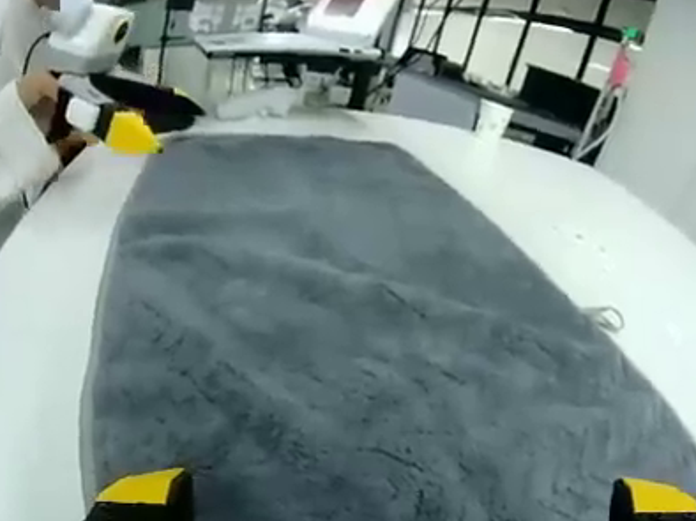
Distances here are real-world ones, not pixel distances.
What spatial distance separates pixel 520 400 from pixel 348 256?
14.1 cm

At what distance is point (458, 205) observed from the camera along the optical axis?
0.367 m

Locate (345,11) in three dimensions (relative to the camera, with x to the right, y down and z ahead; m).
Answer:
(-0.020, -0.474, 0.595)

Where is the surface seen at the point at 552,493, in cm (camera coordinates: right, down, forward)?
(8.9, 10.2, 12.3)

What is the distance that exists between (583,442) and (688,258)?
63.5 cm

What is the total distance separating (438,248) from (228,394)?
19.4 cm

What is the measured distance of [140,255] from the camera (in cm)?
21.9

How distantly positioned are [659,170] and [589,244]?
2.448 m

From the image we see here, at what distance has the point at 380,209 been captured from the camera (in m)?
0.321

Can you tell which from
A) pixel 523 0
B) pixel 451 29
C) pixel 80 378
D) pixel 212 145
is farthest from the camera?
pixel 451 29

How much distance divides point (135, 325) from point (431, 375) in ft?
0.511

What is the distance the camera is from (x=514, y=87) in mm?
3967

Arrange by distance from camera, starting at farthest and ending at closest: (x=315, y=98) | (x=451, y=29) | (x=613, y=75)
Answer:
(x=451, y=29), (x=613, y=75), (x=315, y=98)

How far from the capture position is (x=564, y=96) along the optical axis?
293.0 centimetres

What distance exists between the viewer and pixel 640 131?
6.431 feet

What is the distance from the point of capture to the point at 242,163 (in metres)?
0.366

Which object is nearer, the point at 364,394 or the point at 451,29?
the point at 364,394

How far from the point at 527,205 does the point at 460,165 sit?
124mm

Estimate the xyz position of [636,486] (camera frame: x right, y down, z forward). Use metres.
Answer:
(0.082, 0.062, 0.068)

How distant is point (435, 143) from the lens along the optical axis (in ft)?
1.954

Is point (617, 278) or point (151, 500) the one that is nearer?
point (151, 500)

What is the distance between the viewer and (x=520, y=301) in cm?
24.4

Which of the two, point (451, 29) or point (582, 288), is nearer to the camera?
point (582, 288)
